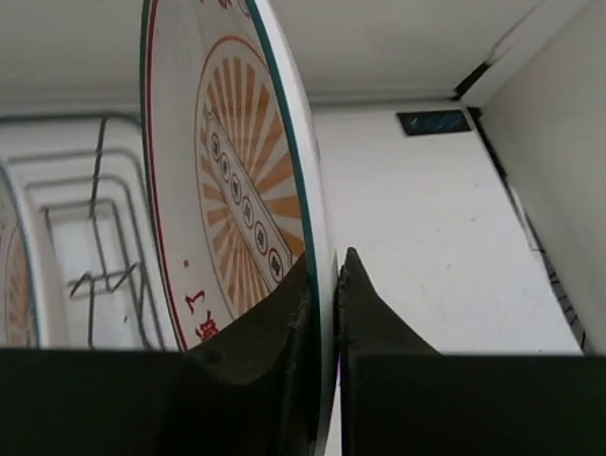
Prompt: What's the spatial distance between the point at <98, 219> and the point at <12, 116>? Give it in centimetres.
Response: 11.2 centimetres

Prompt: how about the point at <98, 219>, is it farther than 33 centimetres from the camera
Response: yep

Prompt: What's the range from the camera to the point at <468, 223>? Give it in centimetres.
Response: 58.3 centimetres

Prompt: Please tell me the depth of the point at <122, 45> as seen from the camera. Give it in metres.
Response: 0.426 metres

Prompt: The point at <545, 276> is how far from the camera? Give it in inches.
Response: 23.4 inches

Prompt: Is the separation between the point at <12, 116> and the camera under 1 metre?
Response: yep

